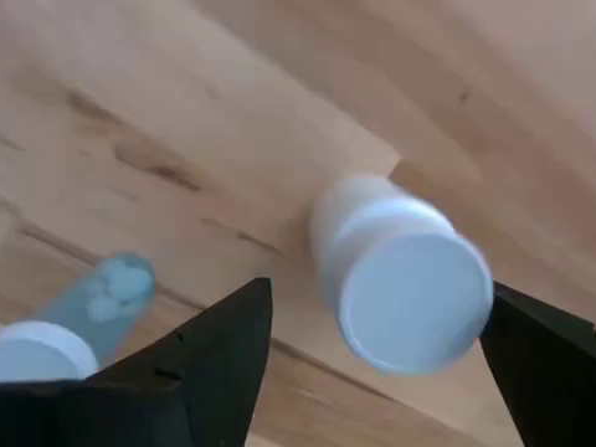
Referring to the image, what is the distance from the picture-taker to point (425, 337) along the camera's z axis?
8.9cm

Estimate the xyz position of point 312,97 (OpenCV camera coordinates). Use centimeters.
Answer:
(0.5, -4.4, 14.1)

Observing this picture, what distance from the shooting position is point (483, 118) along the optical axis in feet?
0.477

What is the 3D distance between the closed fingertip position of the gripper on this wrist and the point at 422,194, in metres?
0.060

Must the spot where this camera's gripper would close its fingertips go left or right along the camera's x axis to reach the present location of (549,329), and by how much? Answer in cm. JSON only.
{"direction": "right", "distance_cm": 2.4}

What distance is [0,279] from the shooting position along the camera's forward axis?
153 mm

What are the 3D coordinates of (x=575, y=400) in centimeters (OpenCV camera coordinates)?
(4.7, 3.0, 6.3)

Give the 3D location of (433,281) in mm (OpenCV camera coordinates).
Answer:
(30, 13, 85)

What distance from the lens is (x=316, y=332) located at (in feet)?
0.538

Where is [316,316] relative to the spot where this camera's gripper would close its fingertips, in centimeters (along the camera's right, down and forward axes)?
(-1.4, 1.8, 5.5)

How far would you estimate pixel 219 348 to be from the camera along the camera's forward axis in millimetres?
72

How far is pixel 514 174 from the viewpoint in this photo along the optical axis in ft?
0.496

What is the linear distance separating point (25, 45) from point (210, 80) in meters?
0.057

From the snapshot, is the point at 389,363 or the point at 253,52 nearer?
the point at 389,363

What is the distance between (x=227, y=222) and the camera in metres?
0.151

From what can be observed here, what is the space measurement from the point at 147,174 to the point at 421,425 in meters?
0.158

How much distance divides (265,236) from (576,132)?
129mm

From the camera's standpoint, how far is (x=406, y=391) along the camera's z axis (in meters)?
0.173

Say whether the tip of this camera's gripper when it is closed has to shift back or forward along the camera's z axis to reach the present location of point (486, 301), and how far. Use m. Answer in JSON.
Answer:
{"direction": "back", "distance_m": 0.020}

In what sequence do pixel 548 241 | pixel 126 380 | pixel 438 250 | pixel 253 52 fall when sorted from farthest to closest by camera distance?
pixel 548 241, pixel 253 52, pixel 438 250, pixel 126 380

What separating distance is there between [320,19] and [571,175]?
116 millimetres

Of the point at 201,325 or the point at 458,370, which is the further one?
the point at 458,370

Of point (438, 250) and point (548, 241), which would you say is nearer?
point (438, 250)

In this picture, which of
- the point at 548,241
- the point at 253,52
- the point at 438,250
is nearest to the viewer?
the point at 438,250

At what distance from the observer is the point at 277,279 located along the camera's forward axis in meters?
0.158

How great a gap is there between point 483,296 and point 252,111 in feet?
0.318
